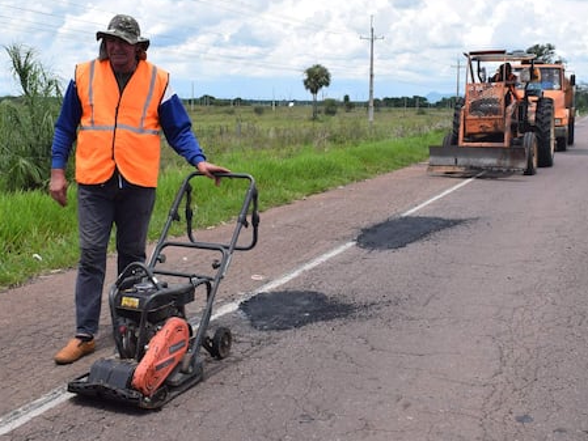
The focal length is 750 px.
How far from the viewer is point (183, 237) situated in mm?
8683

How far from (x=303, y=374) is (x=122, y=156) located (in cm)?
169

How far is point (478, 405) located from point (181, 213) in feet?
22.5

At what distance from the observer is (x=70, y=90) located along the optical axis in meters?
4.58

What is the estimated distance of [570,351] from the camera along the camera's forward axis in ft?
16.2

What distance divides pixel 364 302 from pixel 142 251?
2016mm

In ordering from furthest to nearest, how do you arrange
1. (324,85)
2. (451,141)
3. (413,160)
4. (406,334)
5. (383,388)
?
1. (324,85)
2. (413,160)
3. (451,141)
4. (406,334)
5. (383,388)

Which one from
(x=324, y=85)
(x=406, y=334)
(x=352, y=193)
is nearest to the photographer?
(x=406, y=334)

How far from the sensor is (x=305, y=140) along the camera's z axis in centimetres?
2369

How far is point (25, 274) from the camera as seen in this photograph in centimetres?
676

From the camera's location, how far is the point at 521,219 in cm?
1016

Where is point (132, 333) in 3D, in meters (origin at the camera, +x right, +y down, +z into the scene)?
(-0.86, 0.60, 4.02)

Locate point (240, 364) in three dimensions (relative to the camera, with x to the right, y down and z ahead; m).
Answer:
(-0.33, 0.88, 4.64)

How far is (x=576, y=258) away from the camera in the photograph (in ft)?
25.2

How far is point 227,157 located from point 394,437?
13.7 meters

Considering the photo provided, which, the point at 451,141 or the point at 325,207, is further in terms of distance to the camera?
the point at 451,141

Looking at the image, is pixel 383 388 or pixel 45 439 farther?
pixel 383 388

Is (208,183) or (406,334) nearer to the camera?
(406,334)

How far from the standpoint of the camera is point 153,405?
12.9ft

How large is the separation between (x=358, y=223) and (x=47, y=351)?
5.70 m

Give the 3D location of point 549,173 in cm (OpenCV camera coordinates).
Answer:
(573, -106, 1668)

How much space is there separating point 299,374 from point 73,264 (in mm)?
3475

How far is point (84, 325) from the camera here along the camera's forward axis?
15.3 feet
